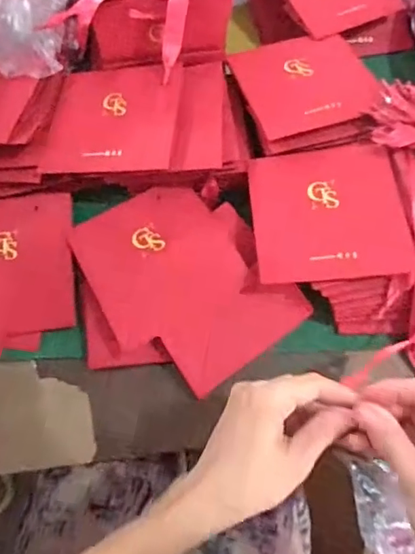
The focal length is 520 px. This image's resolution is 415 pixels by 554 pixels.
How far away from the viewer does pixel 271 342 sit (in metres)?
0.508

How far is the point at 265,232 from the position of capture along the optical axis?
0.502 metres

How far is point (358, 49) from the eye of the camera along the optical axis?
2.071ft

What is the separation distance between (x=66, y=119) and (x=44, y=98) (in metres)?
0.036

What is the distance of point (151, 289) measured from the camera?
1.663 ft

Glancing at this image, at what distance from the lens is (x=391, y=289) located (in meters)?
0.497

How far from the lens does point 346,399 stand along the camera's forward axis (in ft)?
1.271

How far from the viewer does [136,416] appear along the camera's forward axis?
1.637ft

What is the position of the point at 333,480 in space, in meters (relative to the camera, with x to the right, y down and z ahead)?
(0.192, 0.307, 0.885)

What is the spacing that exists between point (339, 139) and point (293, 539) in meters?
0.389

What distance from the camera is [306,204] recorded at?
0.511m

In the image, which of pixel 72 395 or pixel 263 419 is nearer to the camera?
pixel 263 419

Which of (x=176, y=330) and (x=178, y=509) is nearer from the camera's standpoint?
(x=178, y=509)

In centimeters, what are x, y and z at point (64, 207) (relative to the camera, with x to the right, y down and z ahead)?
(-15.2, -7.5, 54.4)

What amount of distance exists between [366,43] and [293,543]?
556mm

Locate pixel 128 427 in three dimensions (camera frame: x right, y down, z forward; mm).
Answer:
(-73, 132, 499)

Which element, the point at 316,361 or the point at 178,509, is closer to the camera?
the point at 178,509

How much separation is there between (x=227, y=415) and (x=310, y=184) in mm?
244

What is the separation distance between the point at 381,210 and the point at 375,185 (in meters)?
0.027

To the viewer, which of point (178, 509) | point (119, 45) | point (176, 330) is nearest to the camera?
point (178, 509)

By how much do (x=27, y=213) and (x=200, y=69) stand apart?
0.239 metres

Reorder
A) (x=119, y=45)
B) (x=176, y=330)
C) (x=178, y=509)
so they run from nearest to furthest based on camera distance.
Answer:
(x=178, y=509)
(x=176, y=330)
(x=119, y=45)

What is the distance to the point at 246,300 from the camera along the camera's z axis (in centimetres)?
50.9
